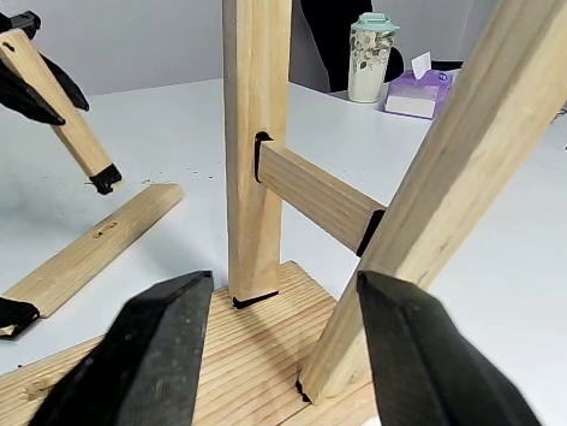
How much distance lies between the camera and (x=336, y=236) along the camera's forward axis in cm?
17.3

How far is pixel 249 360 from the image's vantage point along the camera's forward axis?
8.28 inches

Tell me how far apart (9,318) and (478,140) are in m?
0.306

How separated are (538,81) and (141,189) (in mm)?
422

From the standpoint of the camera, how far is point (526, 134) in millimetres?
109

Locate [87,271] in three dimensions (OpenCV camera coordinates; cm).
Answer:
(-16.3, 4.9, 30.7)

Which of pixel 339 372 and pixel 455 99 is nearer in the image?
pixel 455 99

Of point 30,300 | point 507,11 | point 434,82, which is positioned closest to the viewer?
point 507,11

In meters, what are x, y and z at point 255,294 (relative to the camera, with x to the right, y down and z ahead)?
(-0.020, 0.058, 0.254)

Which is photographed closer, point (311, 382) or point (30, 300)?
point (311, 382)

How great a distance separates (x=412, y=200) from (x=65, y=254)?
0.988 ft

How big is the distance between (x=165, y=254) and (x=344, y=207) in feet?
0.737

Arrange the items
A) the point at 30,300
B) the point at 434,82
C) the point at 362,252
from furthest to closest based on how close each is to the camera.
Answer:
the point at 434,82, the point at 30,300, the point at 362,252

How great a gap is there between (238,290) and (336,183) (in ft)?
0.378

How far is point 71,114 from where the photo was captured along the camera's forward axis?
11.86 inches

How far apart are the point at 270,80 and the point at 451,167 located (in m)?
0.130

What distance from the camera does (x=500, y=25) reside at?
0.100 metres

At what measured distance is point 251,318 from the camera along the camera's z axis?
242 millimetres

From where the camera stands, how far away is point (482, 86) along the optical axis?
0.104m

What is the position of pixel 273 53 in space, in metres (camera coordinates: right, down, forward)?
(-0.005, -0.084, 0.209)

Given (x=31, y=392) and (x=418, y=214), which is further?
(x=31, y=392)

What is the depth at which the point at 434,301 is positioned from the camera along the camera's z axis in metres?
0.075

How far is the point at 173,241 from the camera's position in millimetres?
358
